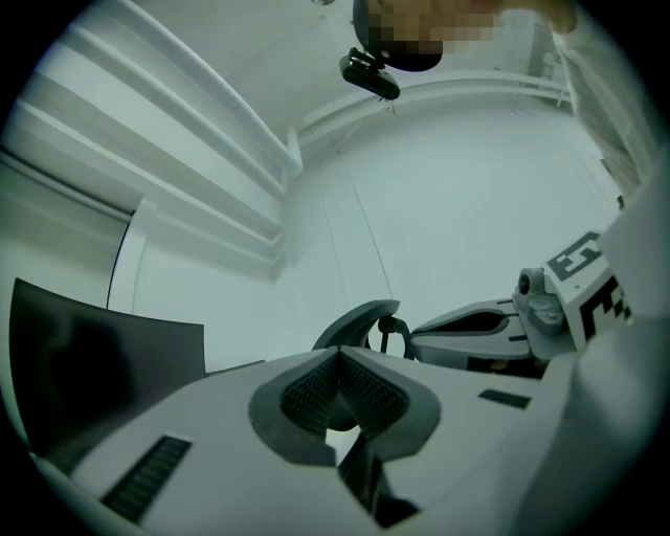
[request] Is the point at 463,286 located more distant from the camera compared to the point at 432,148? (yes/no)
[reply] No.
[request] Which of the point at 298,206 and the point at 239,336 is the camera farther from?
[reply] The point at 298,206.
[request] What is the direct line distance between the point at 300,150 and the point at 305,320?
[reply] ~177.8 centimetres.
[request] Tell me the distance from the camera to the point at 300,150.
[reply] ~153.4 centimetres.
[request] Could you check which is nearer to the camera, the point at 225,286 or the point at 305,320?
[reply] The point at 225,286.
